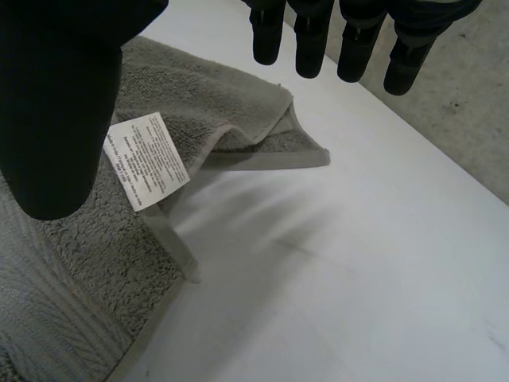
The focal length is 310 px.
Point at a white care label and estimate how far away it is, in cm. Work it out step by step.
Pixel: (141, 153)
Opposite edges: (126, 121), (164, 197)
Apparent size = √((164 − 126)² + (197 − 121)²) = 85 px
Physical size ≈ 4.5 cm
Depth = focal length × physical size / apparent size = 310 × 4.5 / 85 = 16.4 cm
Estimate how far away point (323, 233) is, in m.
0.281
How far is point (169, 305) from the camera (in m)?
0.171
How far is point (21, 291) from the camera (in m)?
0.127
